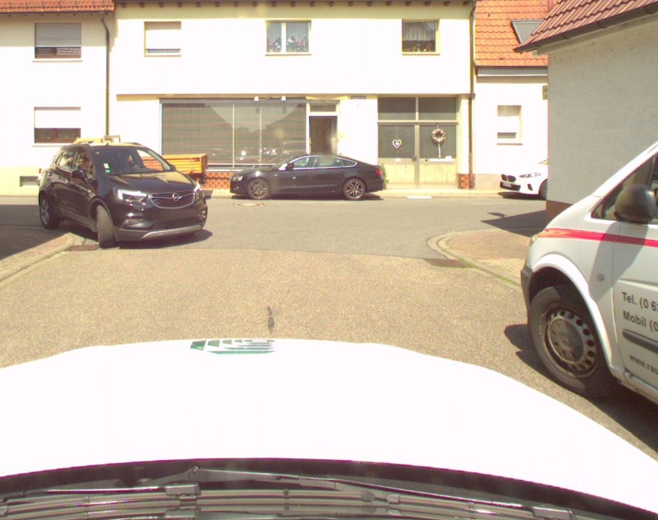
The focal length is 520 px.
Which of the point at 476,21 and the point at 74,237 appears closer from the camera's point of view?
the point at 74,237

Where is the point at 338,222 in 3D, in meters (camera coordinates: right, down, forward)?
(0.13, -0.77, 10.85)

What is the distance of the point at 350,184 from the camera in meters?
15.6

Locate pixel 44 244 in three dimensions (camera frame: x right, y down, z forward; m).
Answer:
(-4.55, -0.16, 7.78)

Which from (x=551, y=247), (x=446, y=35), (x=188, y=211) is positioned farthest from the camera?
(x=446, y=35)

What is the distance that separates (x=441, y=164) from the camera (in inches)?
753

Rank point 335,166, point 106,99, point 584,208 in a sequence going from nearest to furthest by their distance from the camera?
1. point 584,208
2. point 335,166
3. point 106,99

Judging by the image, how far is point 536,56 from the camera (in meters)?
9.79

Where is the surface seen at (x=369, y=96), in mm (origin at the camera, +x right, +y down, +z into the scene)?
(1368, -5566, 17977)

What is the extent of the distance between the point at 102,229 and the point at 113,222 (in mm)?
543

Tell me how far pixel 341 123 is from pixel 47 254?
12.7 meters

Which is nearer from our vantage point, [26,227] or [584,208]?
[584,208]

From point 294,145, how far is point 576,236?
748 inches

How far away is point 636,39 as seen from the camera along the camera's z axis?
7143 mm

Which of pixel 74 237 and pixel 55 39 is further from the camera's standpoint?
pixel 55 39

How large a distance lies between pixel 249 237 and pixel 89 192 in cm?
276

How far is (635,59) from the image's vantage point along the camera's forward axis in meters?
7.23

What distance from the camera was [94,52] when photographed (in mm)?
16143

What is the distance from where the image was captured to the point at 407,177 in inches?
750

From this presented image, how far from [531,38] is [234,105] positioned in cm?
1091

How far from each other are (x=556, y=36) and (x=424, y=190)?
10.3m

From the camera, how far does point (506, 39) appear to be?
735 inches

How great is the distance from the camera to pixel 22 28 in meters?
15.5
